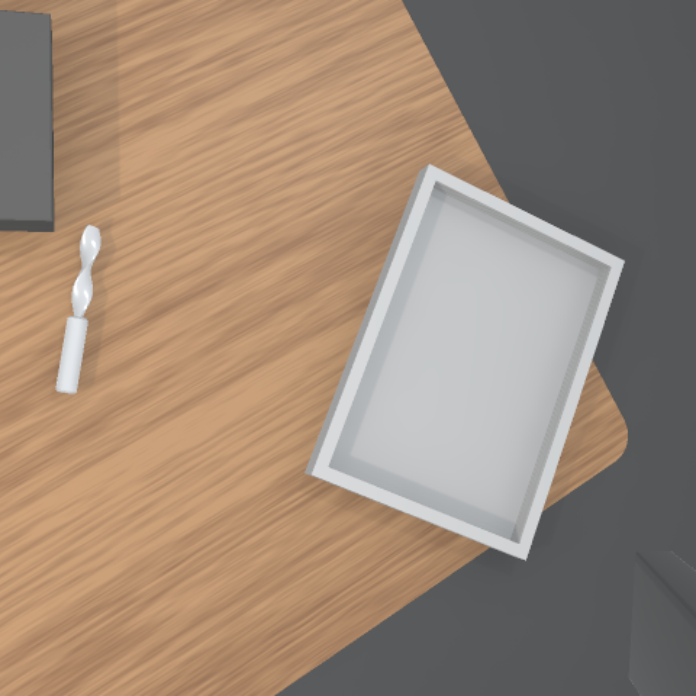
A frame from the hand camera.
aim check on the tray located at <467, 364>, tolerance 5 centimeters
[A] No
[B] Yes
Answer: [A]
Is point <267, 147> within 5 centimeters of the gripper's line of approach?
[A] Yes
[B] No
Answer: [B]
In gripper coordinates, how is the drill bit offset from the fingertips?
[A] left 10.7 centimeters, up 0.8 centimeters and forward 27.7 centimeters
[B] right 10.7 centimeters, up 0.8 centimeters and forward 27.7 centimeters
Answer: [A]
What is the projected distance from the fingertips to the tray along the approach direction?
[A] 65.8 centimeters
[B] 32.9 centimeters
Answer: [B]
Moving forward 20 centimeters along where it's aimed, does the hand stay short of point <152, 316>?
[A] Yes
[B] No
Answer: [A]
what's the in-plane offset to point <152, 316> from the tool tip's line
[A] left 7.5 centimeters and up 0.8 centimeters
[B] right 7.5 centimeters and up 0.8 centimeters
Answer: [A]
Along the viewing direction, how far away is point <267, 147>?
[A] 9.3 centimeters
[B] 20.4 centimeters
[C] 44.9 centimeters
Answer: [C]
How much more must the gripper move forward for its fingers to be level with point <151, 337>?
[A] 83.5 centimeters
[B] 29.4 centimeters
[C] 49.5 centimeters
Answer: [B]
